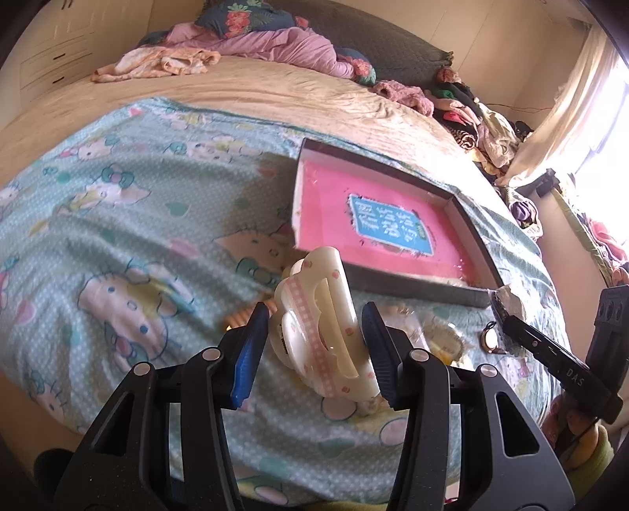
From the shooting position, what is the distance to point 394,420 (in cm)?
15.9

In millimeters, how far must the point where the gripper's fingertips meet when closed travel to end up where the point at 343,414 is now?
99

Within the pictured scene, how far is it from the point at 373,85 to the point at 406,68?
59.5 centimetres

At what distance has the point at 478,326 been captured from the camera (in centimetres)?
26.2

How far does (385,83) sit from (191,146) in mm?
1374

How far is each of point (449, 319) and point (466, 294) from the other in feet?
0.118

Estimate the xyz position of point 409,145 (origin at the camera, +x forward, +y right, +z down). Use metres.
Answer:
(0.647, 0.288, -0.320)

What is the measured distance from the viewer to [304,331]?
0.102m

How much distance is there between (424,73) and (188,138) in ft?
6.835

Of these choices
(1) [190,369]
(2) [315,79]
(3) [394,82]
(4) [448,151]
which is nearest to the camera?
(1) [190,369]

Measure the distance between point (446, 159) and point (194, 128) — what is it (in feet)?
2.630

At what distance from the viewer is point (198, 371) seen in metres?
0.061

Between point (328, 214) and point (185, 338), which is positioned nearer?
point (185, 338)

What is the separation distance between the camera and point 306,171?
338 mm

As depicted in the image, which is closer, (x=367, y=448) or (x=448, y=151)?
(x=367, y=448)

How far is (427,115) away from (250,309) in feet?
5.269

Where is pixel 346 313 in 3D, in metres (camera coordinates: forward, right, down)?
(0.107, 0.014, 0.028)

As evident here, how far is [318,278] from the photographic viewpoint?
11.1 cm

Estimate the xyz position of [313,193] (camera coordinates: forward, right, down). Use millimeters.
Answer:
(308, 0, -75)

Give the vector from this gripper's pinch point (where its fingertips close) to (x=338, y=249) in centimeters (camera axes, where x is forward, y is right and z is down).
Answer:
(12.5, 2.6, -3.6)

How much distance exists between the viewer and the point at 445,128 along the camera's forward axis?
1361mm

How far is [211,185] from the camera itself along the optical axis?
260 mm

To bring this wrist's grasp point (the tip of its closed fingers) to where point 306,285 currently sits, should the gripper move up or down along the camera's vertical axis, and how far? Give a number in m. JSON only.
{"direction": "up", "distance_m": 0.019}

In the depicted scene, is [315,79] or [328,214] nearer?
[328,214]

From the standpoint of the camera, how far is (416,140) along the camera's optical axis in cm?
72.4

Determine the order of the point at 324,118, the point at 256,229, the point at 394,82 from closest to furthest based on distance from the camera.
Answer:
the point at 256,229
the point at 324,118
the point at 394,82

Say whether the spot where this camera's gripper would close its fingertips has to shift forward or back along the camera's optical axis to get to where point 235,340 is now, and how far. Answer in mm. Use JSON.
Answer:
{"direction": "back", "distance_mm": 50}
